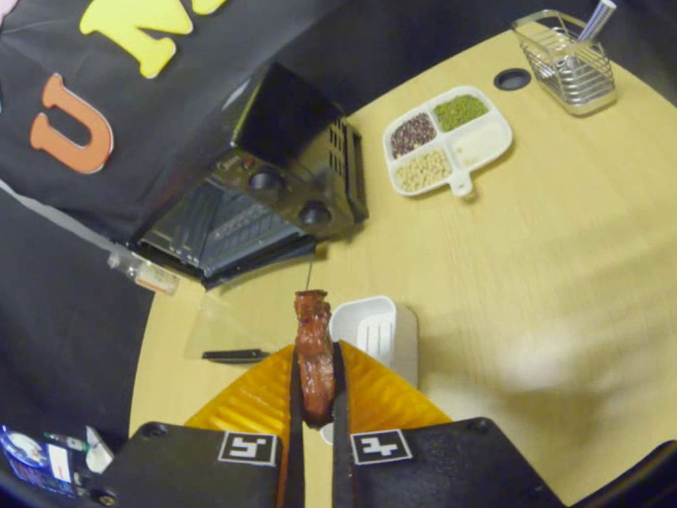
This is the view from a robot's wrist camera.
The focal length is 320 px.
Relative to the black toaster oven at 262,188, the point at 297,14 is further back by 11.2 cm.
Relative to the point at 439,316, the point at 370,39 is further back by 18.7 cm.
Relative to the white plastic dish at 380,332, the point at 430,155 is further back by 7.1 cm.
Relative to the point at 462,438, the point at 199,78 is further back by 45.4 cm.
